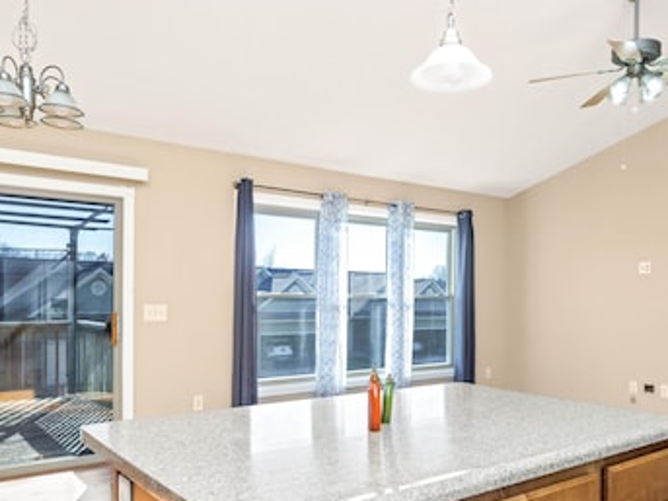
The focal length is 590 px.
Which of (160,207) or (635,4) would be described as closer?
(635,4)

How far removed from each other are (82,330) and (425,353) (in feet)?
12.1

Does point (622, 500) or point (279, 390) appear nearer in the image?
point (622, 500)

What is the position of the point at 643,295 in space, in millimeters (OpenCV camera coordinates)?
(3214, 471, 5901)

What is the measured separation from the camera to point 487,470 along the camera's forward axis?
1.27 meters

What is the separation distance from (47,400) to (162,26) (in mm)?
2872

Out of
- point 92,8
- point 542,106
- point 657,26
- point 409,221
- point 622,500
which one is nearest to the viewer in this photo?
point 622,500

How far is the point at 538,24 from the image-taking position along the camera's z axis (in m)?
4.21

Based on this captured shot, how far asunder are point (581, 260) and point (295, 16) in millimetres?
4341

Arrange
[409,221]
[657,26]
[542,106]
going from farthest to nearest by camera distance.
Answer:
[409,221], [542,106], [657,26]

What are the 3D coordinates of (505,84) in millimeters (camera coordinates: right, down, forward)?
(1409, -1332, 4880)

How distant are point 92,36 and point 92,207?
1449mm

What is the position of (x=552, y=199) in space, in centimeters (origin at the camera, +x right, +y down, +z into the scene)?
(258, -58, 687)

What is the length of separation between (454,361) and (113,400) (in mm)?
3698

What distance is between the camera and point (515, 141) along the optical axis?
5.89 metres

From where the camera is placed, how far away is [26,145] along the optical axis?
14.5ft

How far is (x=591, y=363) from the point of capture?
20.7ft

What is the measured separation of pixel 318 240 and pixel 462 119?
5.66 ft

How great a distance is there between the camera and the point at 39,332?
4.56 meters

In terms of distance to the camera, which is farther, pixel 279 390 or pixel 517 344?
pixel 517 344

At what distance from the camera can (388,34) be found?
4.09 meters

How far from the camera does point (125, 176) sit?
4717 millimetres

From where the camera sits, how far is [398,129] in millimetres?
5302
